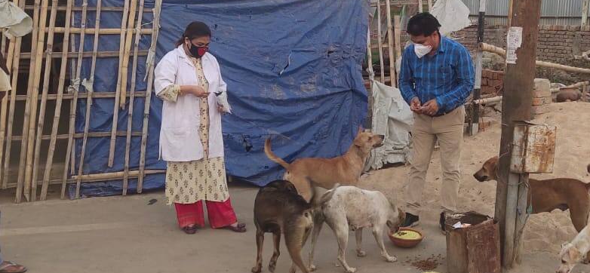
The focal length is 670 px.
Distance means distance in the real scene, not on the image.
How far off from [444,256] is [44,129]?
627cm

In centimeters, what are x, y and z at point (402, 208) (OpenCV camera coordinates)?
(90, 60, 556)

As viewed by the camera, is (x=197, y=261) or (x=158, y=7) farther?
(x=158, y=7)

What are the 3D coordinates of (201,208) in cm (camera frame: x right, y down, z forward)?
(-80, 62, 590)

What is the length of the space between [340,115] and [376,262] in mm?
2869

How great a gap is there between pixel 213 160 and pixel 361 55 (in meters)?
2.53

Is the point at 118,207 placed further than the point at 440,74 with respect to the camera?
Yes

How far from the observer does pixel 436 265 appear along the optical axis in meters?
4.72

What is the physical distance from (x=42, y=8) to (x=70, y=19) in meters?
0.26

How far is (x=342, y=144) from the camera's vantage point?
7605mm

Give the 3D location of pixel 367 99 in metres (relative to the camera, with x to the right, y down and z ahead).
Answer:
(0.83, -0.43, 7.64)

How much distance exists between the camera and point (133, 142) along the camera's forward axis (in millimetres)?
7014

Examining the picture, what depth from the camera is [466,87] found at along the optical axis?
5.06 meters

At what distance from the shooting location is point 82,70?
22.3 ft

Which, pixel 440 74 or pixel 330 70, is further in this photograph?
pixel 330 70

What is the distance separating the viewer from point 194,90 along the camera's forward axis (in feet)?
17.9

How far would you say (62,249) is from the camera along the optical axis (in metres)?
5.36

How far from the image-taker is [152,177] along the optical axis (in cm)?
709

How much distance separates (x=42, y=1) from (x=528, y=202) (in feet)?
15.8

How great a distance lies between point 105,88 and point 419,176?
130 inches

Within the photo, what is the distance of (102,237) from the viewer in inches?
224
